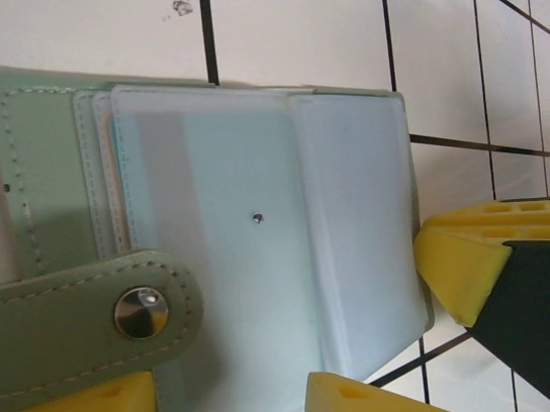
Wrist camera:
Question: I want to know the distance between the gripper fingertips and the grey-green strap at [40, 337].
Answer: 0.045 metres

